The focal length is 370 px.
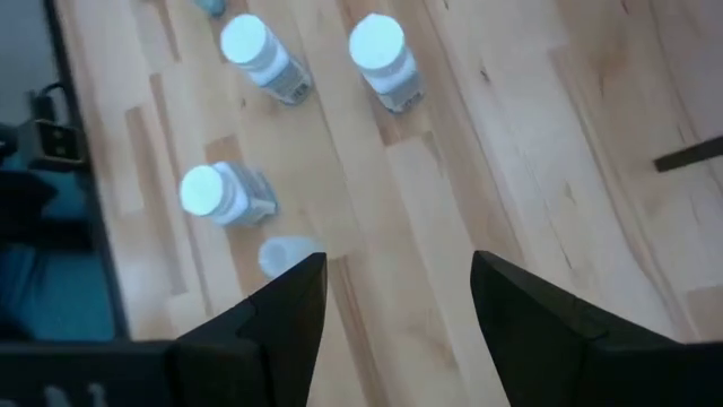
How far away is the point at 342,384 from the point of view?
0.329 metres

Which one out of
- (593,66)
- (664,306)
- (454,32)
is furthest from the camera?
(454,32)

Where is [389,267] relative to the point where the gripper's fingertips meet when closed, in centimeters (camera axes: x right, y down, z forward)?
(1.0, 3.6, 21.6)

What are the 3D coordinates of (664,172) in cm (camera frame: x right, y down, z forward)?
(22.9, -2.6, 27.6)

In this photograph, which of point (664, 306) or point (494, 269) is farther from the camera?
point (664, 306)

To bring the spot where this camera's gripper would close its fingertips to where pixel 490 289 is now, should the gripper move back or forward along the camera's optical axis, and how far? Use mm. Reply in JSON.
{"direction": "back", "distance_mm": 18}

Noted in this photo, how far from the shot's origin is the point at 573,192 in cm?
29.1

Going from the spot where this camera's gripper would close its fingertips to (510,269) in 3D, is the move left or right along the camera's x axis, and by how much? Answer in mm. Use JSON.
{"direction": "right", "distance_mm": 26}

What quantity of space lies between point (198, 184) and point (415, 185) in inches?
7.07

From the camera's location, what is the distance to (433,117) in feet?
1.062

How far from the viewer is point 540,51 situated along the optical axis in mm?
304

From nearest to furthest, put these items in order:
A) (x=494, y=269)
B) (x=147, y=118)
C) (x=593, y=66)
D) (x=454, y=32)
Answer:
(x=494, y=269) < (x=593, y=66) < (x=454, y=32) < (x=147, y=118)

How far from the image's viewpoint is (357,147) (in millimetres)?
340

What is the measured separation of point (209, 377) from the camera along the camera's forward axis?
0.137 ft

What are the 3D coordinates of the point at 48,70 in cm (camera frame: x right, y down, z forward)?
(-38.9, -16.6, 43.8)

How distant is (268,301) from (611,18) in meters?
0.355

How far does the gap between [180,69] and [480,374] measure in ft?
1.407

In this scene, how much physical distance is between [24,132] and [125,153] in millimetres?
90

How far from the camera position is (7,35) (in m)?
0.456

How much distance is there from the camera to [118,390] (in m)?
0.035

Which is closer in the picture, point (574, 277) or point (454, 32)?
point (574, 277)

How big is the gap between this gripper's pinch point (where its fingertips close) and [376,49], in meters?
0.192

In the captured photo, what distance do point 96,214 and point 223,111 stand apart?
195 mm

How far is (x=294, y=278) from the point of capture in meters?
0.083

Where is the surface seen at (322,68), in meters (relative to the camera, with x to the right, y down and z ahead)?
(-0.043, -0.135, 0.354)

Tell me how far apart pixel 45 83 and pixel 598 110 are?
0.602 meters

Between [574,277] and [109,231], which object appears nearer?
[574,277]
